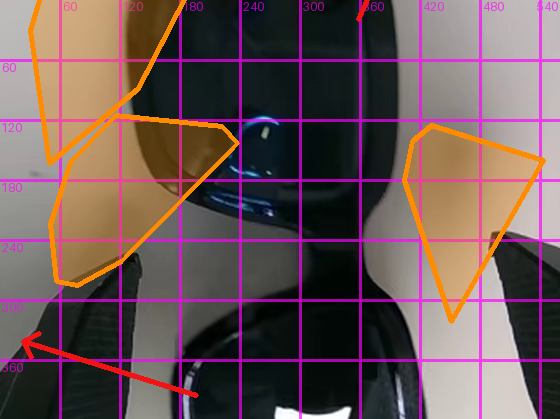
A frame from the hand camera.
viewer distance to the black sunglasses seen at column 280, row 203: 0.132m
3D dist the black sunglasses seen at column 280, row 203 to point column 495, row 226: 0.072m
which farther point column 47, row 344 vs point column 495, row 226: Point column 495, row 226
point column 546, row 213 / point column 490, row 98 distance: 0.037m
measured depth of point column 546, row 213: 0.180m
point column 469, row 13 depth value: 0.168m
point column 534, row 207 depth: 0.178m
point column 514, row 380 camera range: 0.178m
